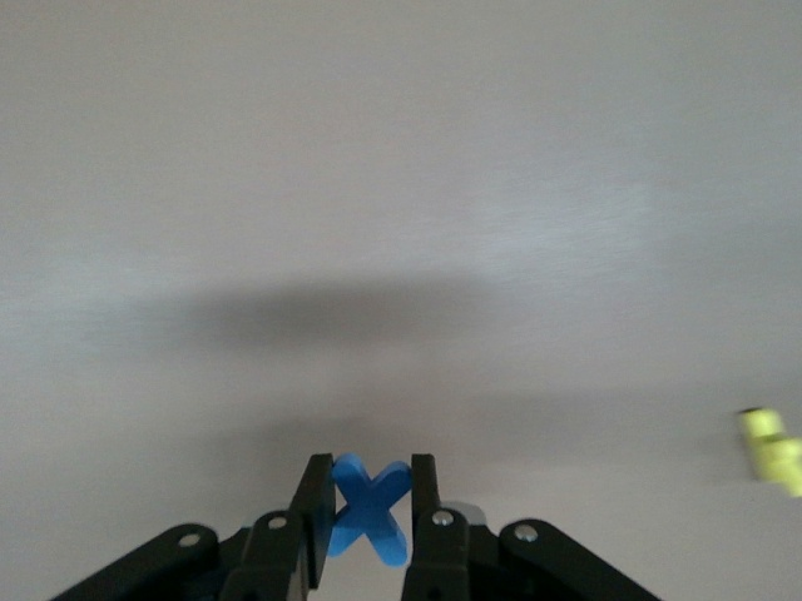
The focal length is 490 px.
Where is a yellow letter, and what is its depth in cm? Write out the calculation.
Position in the image: (772, 451)
Edge pixels: (770, 408), (770, 482)
Size in the image = 482 - 408 = 74 px
True size ≈ 3.3 cm
Distance from the camera = focal length × true size / size in the image = 490 × 3.3 / 74 = 21.9 cm
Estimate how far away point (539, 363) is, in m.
0.226
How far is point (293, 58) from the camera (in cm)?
22.3
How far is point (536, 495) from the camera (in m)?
0.229
